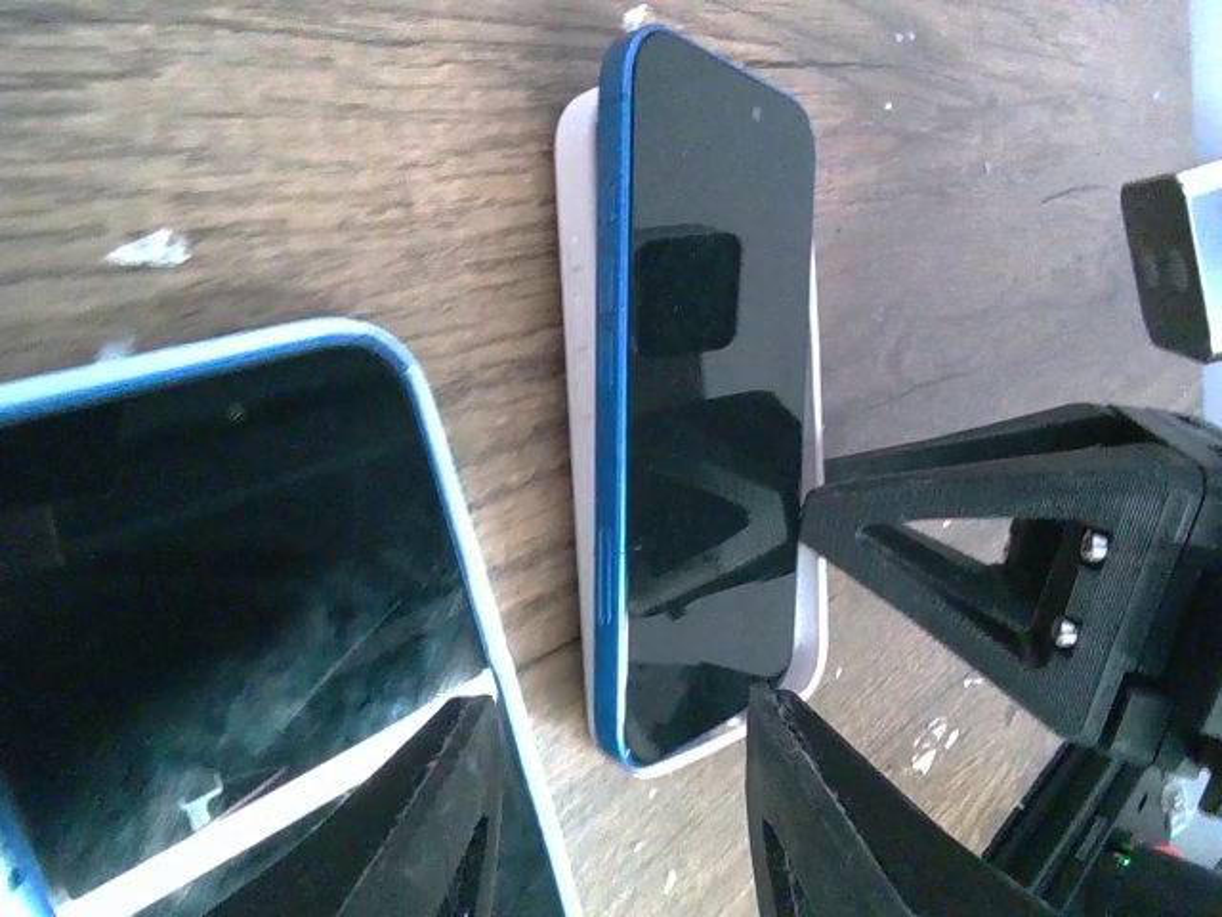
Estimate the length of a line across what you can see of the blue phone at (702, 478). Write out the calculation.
True size ≈ 15.3 cm
Edges: (700, 744), (706, 51)
Apparent size = √((706 - 700)² + (744 - 51)²) = 693 px
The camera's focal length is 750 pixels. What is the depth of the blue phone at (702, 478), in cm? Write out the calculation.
Depth = focal length · true size / apparent size = 750 · 15.3 / 693 = 16.6 cm
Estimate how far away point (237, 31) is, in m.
0.119
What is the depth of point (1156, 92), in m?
0.404
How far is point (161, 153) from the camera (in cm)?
11.3
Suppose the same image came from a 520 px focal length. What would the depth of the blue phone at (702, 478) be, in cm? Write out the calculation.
Depth = focal length · true size / apparent size = 520 · 15.3 / 693 = 11.5 cm
